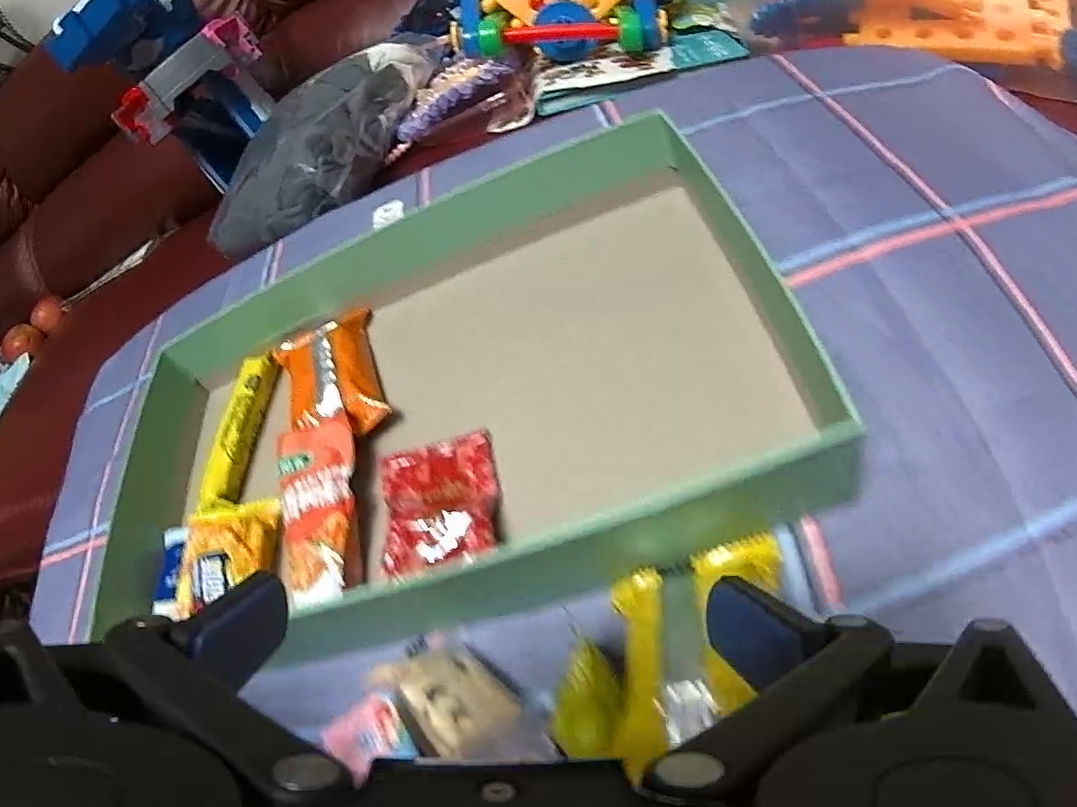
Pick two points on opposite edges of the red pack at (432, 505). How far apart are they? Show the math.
Physical span: about 5.5 cm
Endpoints: (386, 518), (500, 488)
Span in the image = sqrt((500 - 386)^2 + (518 - 488)^2) = 118 px
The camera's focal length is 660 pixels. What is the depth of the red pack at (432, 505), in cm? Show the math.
Depth = focal length * physical span / span in the image = 660 * 5.5 / 118 = 30.8 cm
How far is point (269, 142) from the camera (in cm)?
60.1
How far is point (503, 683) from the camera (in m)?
0.255
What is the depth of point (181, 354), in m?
0.444
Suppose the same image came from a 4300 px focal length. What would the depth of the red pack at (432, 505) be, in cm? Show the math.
Depth = focal length * physical span / span in the image = 4300 * 5.5 / 118 = 200.4 cm
